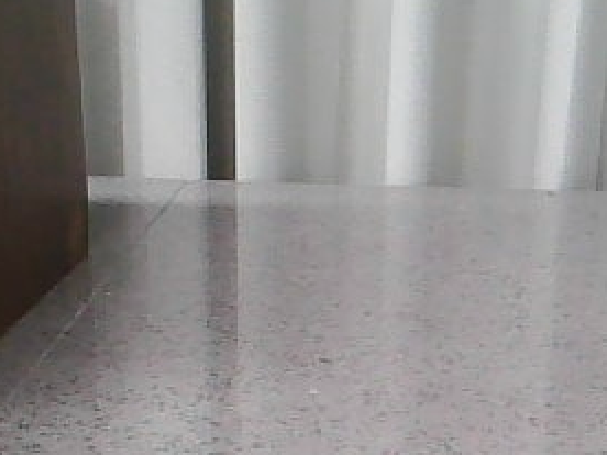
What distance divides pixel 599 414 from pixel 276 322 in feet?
0.544

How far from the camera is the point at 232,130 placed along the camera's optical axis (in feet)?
2.648

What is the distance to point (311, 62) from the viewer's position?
784 mm

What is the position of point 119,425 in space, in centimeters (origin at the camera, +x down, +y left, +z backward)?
(7.5, 6.9, -40.7)

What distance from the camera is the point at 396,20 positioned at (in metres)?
0.766

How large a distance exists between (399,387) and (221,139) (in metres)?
0.401

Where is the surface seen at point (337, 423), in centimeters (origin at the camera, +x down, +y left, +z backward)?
(7.5, -1.3, -41.1)

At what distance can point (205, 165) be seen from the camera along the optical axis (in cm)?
81.0

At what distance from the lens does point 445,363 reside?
0.472 metres

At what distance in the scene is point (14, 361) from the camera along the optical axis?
0.464 m

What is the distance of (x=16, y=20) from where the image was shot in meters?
0.495

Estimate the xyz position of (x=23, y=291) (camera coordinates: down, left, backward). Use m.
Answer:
(0.031, 0.133, -0.518)

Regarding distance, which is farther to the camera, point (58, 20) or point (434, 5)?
point (434, 5)

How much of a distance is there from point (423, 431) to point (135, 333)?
16.1 cm

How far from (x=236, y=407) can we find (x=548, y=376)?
13.6 cm

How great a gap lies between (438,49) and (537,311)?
0.934 ft

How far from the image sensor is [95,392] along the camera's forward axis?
17.16 inches

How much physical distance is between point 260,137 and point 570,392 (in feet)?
1.340

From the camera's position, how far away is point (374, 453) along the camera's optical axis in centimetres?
38.7
